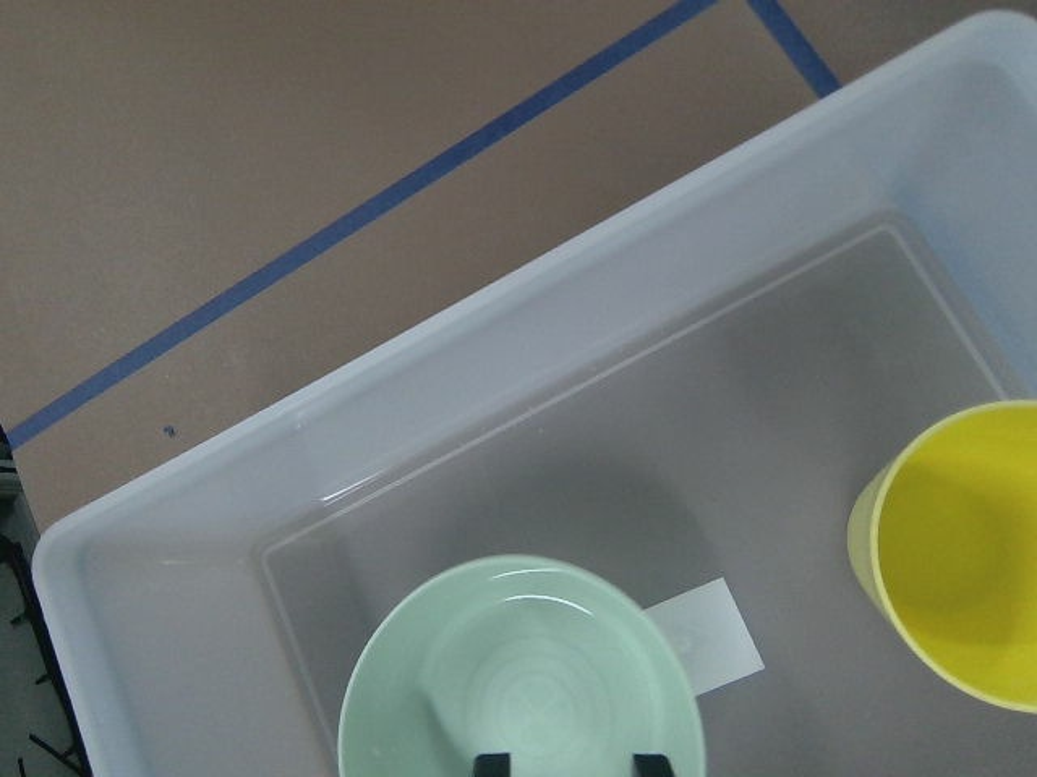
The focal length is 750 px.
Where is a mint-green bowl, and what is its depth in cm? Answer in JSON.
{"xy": [520, 656], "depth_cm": 28.3}
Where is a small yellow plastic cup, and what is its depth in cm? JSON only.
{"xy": [942, 538], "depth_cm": 26.1}
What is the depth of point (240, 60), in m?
0.37
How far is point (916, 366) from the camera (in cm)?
28.1
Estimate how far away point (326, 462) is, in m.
0.28
